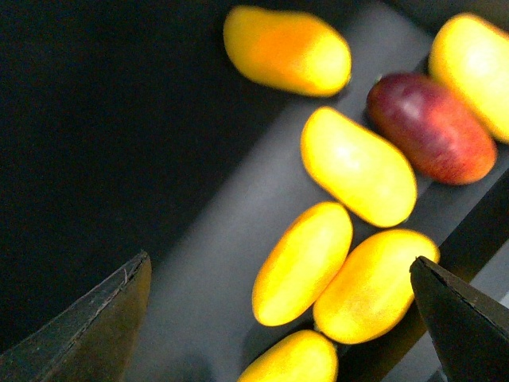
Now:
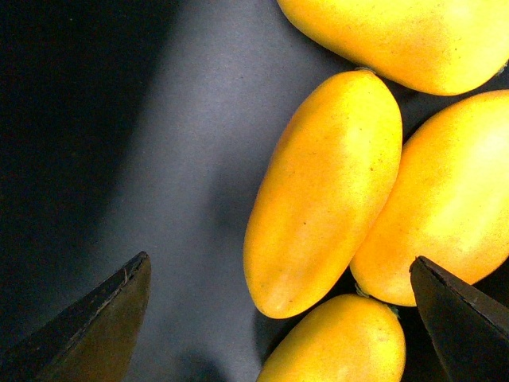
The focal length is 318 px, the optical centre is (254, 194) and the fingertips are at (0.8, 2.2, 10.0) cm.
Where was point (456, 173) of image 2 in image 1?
[374, 267]
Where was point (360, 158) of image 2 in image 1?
[324, 245]
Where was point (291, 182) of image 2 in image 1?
[288, 249]
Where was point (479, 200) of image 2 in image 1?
[383, 283]
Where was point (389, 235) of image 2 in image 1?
[336, 292]
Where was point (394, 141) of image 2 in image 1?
[344, 241]
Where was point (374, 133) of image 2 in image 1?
[334, 234]
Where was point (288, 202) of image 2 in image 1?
[284, 258]
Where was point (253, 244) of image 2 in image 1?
[261, 279]
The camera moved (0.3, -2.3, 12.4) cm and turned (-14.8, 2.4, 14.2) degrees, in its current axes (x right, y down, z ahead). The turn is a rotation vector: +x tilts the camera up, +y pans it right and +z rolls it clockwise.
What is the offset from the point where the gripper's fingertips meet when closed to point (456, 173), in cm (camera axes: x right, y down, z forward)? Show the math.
In image 1: (374, 267)
Lens distortion: small
Without the rotation = (374, 267) rotated by (14.8, -2.4, -14.2) degrees = (361, 155)
Disparity in x = 361 − 456 = -95 px
Pixels from centre = 361 − 254 = 107 px
Depth = (focal length × move right − pixels from centre × move ahead) / disparity = (318 × 0.3 − 107 × 12.4) / (-95) = (95.4 − 1326.8) / (-95) = -1231.4 / (-95) = 13.0 cm
Right of the camera = (x − centre x) × depth / focal length = (456 − 254) × 13.0 / 318 = 8.3 cm
Down from the camera = (y − centre y) × depth / focal length = (173 − 194) × 13.0 / 318 = -0.9 cm
Offset = (right, down, depth) − fingertips = (8.3, -0.9, 13.0) − (0.8, 2.2, 10.0) = (7.5, -3.1, 3.0) cm
If I closed now, would that point be between the fingertips? no
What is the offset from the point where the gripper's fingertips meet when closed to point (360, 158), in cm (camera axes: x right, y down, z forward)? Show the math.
In image 1: (324, 245)
Lens distortion: small
Without the rotation = (324, 245) rotated by (14.8, -2.4, -14.2) degrees = (310, 146)
Disparity in x = 310 − 360 = -50 px
Pixels from centre = 310 − 254 = 56 px
Depth = (focal length × move right − pixels from centre × move ahead) / disparity = (318 × 0.3 − 56 × 12.4) / (-50) = (95.4 − 694.4) / (-50) = -599 / (-50) = 12.0 cm
Right of the camera = (x − centre x) × depth / focal length = (360 − 254) × 12.0 / 318 = 4.0 cm
Down from the camera = (y − centre y) × depth / focal length = (158 − 194) × 12.0 / 318 = -1.4 cm
Offset = (right, down, depth) − fingertips = (4.0, -1.4, 12.0) − (0.8, 2.2, 10.0) = (3.2, -3.6, 2.0) cm
If I closed now, would that point be between the fingertips? no
